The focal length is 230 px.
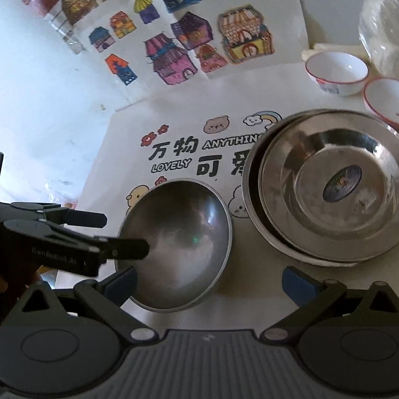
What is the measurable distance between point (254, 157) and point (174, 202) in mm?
92

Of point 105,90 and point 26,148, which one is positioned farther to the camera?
point 26,148

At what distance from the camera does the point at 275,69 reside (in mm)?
319

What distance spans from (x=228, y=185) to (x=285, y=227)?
9.6cm

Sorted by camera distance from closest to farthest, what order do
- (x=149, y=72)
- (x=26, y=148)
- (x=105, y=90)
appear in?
(x=149, y=72) → (x=105, y=90) → (x=26, y=148)

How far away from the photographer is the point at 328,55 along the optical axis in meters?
0.240

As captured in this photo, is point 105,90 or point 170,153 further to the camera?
point 105,90

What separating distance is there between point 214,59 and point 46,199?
1.145 metres

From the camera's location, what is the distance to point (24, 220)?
0.484 feet

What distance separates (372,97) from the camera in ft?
0.611

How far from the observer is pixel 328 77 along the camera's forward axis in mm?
256

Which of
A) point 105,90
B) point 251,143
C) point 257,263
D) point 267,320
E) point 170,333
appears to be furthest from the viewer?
point 105,90

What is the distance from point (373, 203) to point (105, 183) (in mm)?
392

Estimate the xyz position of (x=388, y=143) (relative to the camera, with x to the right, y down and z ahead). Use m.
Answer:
(0.180, -0.058, 0.157)

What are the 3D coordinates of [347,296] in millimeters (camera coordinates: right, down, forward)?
(58, 37, 70)

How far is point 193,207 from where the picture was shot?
0.647 feet

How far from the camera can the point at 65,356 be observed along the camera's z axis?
0.039 m

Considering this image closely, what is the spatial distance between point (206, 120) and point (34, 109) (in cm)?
54.2

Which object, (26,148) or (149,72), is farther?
(26,148)

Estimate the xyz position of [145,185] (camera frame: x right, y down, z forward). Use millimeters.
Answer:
(-78, -21, 324)

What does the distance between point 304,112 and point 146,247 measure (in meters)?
0.212

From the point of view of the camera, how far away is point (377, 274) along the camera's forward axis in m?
0.143

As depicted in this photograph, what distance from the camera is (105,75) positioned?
40.0 centimetres
